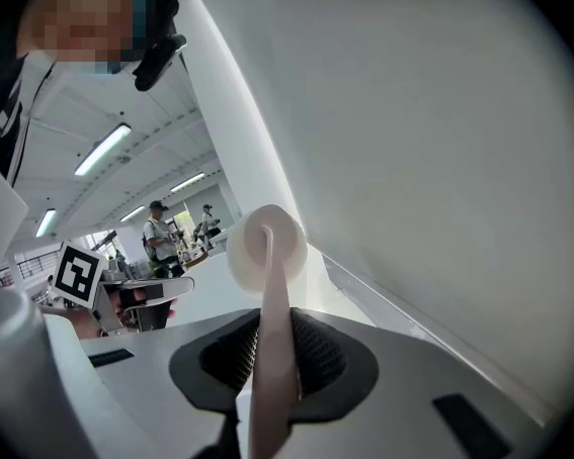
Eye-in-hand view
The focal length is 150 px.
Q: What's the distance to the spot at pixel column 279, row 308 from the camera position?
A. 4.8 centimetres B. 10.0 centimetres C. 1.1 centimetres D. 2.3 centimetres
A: B
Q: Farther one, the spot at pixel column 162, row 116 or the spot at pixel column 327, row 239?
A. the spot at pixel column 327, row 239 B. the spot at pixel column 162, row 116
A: B
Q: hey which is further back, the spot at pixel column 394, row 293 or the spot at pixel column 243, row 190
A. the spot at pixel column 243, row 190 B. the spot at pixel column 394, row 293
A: A
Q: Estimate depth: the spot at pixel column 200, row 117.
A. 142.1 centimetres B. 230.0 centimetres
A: B
